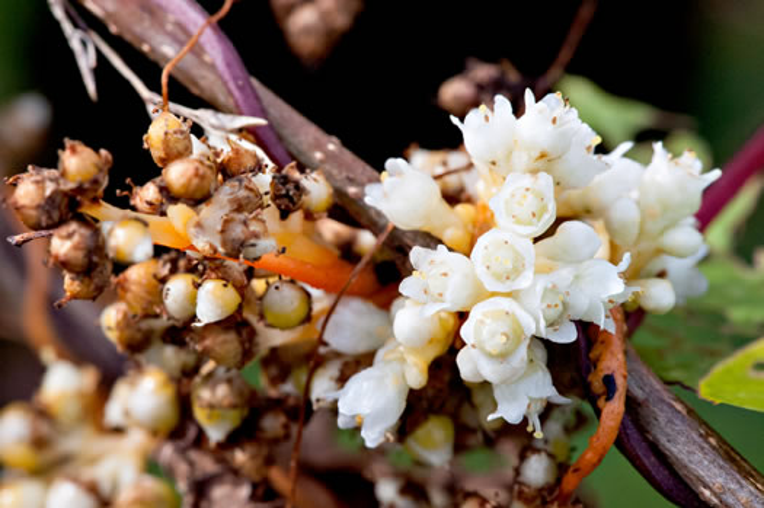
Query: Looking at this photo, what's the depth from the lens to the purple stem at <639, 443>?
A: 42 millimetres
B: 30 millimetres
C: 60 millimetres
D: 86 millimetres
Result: C
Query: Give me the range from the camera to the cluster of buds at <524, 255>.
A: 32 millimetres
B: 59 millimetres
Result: B
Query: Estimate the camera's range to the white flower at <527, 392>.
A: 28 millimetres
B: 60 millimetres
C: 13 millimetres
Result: B
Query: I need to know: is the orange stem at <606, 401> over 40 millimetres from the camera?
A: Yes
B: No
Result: A
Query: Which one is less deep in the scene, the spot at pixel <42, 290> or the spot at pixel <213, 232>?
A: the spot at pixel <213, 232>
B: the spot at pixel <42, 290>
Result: A
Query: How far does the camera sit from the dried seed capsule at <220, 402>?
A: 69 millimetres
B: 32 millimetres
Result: A
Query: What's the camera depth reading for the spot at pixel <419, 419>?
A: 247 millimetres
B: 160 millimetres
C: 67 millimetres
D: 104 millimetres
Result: C
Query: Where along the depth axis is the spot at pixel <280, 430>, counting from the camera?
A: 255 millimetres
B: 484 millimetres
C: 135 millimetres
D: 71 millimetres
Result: D
